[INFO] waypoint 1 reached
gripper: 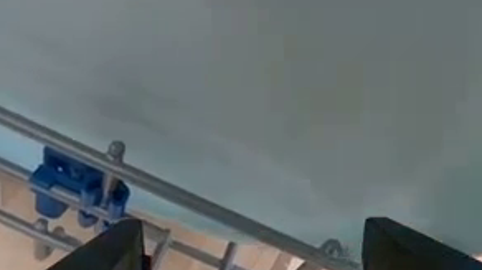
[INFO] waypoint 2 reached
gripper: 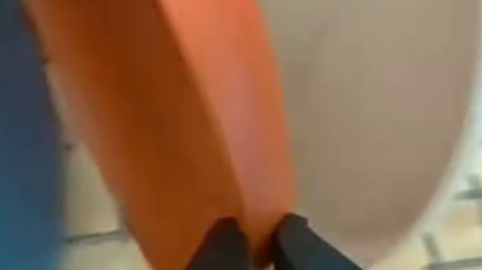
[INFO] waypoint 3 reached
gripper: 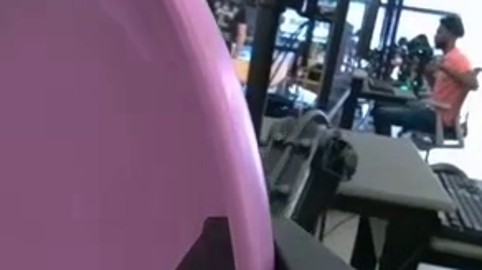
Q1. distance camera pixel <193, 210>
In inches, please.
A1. about 4.8 inches

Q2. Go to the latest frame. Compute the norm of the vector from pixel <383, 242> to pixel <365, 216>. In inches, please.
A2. about 2.8 inches

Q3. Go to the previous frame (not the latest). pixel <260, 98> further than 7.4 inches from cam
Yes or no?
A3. no

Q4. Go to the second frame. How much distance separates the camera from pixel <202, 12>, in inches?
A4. about 3.3 inches

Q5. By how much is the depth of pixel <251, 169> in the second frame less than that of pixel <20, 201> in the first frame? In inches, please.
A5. 5.8 inches

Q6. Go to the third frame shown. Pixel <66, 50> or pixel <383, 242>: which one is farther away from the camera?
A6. pixel <383, 242>

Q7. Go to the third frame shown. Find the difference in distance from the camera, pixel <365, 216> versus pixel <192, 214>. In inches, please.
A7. about 37.5 inches

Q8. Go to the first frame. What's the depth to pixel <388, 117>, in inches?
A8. about 4.1 inches

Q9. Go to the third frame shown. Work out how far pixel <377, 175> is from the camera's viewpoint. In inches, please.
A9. about 45.7 inches

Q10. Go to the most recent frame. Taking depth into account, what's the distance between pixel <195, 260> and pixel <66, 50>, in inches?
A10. about 3.3 inches

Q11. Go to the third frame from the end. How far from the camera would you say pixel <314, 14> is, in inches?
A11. about 3.8 inches

